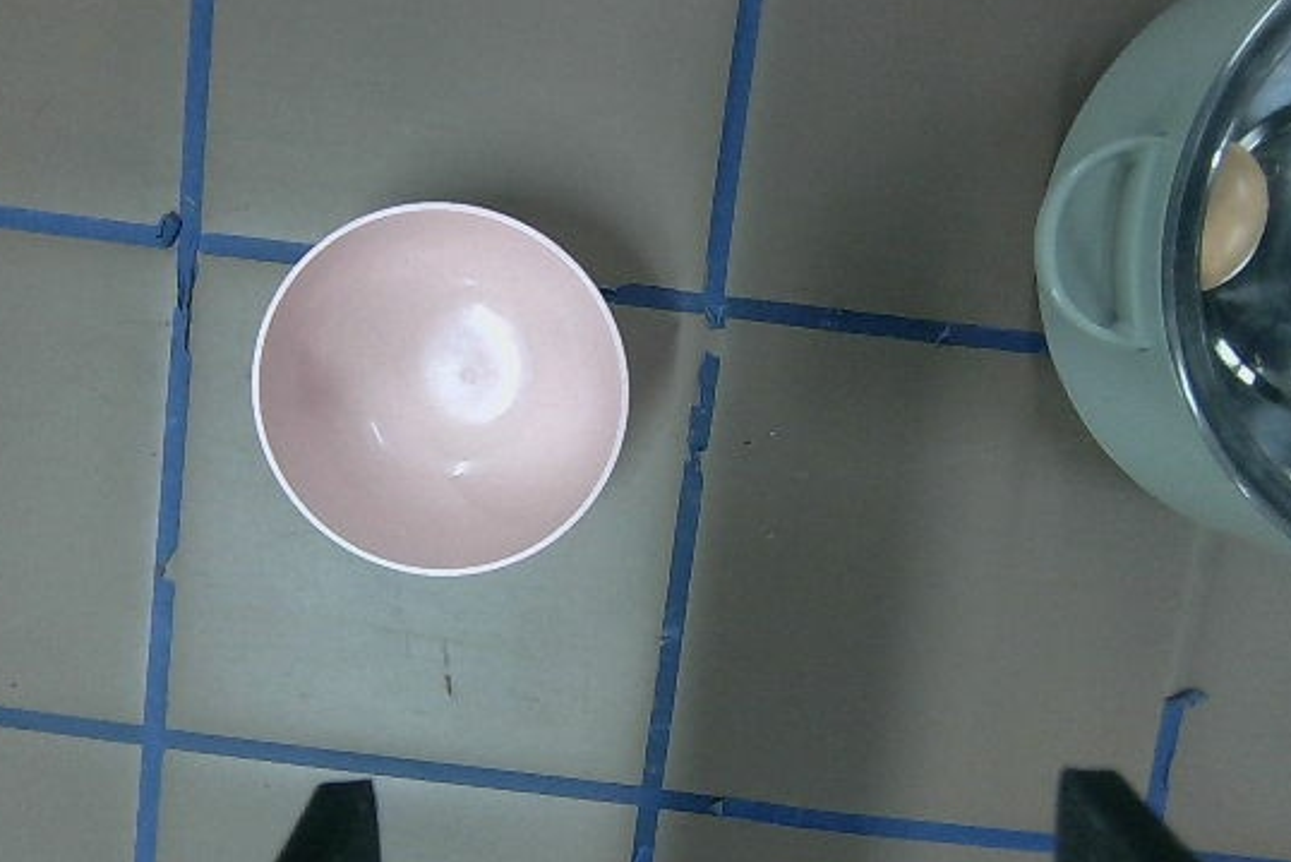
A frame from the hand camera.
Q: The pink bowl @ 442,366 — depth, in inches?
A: 19.6 in
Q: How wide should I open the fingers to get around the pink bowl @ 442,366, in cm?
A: 14.8 cm
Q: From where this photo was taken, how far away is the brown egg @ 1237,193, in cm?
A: 41.6 cm
